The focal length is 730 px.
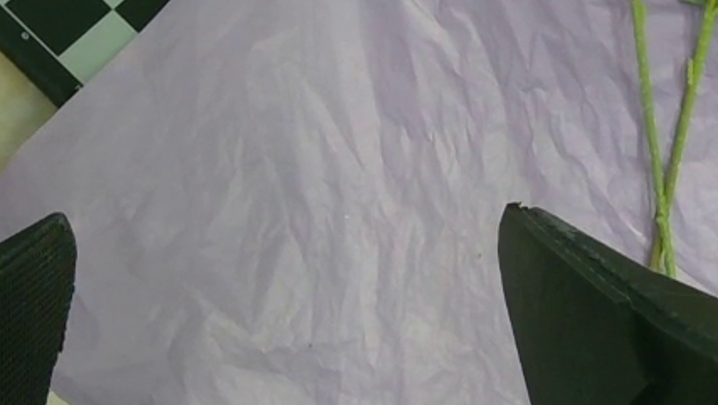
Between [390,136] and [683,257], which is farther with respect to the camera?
[683,257]

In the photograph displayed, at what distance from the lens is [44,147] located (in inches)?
12.47

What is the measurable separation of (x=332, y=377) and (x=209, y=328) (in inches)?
2.54

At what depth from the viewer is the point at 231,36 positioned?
33.6cm

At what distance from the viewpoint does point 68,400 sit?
0.327m

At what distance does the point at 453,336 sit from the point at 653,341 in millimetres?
296

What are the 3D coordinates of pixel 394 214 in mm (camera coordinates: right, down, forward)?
(17, 5, 376)

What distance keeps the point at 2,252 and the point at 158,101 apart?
227 millimetres

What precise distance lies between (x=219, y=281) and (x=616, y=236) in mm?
226

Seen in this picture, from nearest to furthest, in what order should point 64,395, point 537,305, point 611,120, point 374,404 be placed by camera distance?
point 537,305 < point 64,395 < point 374,404 < point 611,120

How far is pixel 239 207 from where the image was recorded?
1.137 feet

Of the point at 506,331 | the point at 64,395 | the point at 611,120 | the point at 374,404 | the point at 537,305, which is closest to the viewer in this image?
the point at 537,305

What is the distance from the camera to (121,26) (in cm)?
33.4

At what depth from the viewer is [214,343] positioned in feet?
1.107

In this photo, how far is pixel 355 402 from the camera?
0.361 meters

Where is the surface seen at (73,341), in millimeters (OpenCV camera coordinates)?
(-131, 64, 328)

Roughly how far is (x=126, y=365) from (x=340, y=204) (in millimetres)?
127

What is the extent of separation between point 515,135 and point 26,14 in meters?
0.259

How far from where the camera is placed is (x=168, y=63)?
1.088 ft

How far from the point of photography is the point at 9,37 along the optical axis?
318 millimetres

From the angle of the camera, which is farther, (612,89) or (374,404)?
(612,89)

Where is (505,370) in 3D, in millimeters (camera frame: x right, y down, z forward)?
(74, 86, 393)

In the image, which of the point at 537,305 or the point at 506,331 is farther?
the point at 506,331
